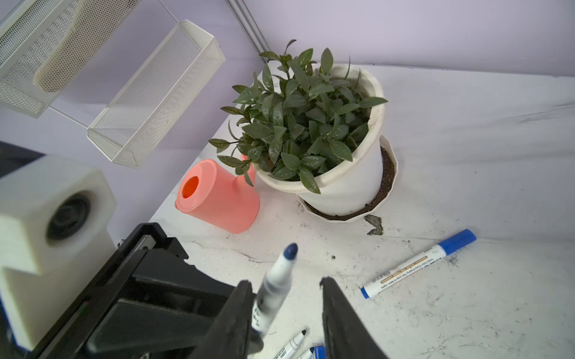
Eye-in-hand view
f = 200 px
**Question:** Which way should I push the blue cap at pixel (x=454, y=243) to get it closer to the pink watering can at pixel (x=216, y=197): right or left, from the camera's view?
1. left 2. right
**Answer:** 1. left

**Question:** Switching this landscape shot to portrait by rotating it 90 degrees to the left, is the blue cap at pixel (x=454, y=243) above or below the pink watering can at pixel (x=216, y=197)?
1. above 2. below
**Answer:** 1. above

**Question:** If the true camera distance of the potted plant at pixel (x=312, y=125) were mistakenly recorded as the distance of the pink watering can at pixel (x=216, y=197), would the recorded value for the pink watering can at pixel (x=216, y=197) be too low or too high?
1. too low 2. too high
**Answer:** 1. too low

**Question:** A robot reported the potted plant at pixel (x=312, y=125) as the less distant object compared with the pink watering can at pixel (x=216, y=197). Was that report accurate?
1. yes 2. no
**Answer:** 1. yes

